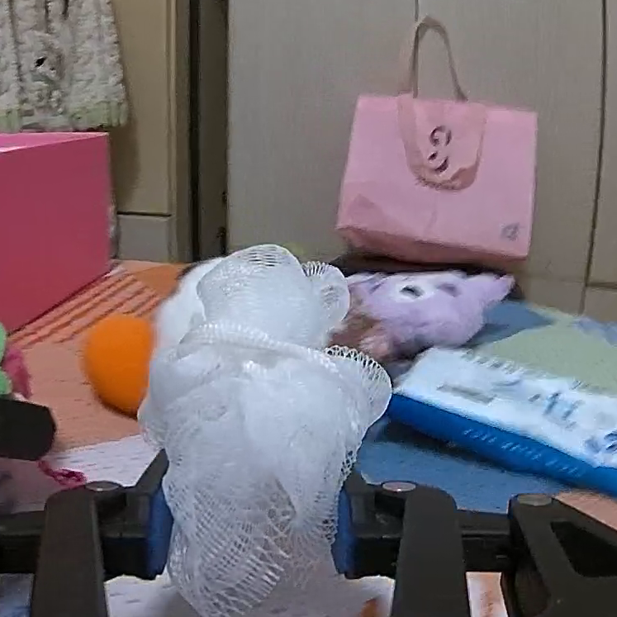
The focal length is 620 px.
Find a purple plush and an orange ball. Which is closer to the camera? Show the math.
Purple plush: at (422, 310), depth ~ 30.5 cm
Orange ball: at (115, 351), depth ~ 26.3 cm
Compare the depths: 26.3 < 30.5
Answer: orange ball
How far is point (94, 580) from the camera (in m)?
0.069
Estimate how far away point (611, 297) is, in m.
1.020
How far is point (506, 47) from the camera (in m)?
0.934
